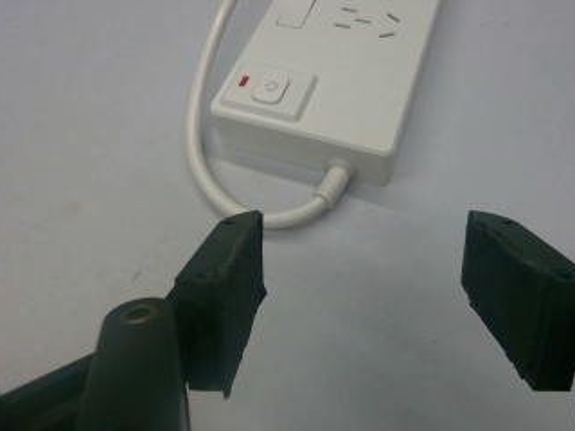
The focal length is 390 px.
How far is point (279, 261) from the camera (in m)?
0.167
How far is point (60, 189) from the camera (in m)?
0.186
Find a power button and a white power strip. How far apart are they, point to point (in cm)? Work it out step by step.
Power button: at (272, 85), depth ≈ 17.6 cm
White power strip: at (311, 103), depth ≈ 17.4 cm
Gap in the image plane ≈ 2.0 cm
Depth gap = 17.6 - 17.4 = 0.2 cm
Straight-line distance = √(gap in the image plane² + depth gap²) = √(2.0² + 0.2²) = 2.0 cm
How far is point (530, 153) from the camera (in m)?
0.189
